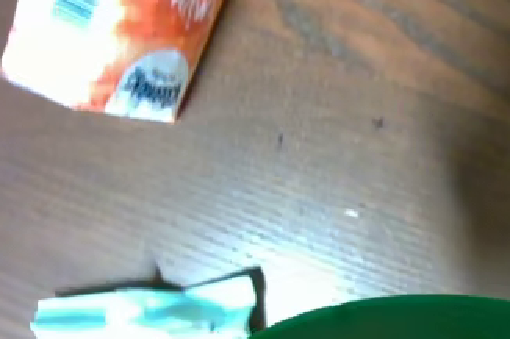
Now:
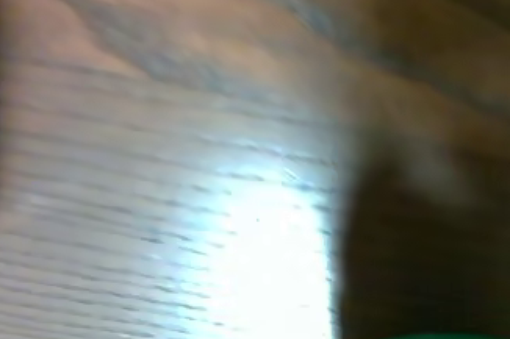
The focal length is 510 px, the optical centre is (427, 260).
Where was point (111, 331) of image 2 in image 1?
[230, 206]
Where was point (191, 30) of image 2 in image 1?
[336, 22]
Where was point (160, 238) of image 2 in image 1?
[284, 147]
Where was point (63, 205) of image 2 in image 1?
[229, 113]
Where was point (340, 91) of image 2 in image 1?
[413, 69]
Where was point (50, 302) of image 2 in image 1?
[198, 178]
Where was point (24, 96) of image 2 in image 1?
[230, 45]
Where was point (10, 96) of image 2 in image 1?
[222, 43]
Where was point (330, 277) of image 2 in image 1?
[384, 187]
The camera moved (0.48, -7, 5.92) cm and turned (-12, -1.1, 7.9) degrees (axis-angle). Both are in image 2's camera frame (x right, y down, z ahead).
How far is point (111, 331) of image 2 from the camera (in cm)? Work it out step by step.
Match in image 1: (230, 206)
Lens distortion: small
With the camera's turn undone = (230, 206) rotated by (12, 1.1, -7.9) degrees = (220, 124)
Shift in y = 124 - 331 = -207 px
Pixels from centre = 124 - 260 = -136 px
Depth = (focal length * move down - pixels from centre * move ahead) / shift = (510 * (-7) - (-136) * 5.92) / (-207) = (-3570 - (-805.12)) / (-207) = -2764.88 / (-207) = 13.4 cm
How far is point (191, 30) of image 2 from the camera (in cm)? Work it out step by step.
Match in image 1: (336, 22)
Lens distortion: small
With the camera's turn undone = (336, 22) rotated by (12, 1.1, -7.9) degrees = (291, -106)
Shift in y = -106 - 30 = -136 px
Pixels from centre = -106 - 260 = -366 px
Depth = (focal length * move down - pixels from centre * move ahead) / shift = (510 * (-7) - (-366) * 5.92) / (-136) = (-3570 - (-2166.72)) / (-136) = -1403.28 / (-136) = 10.3 cm
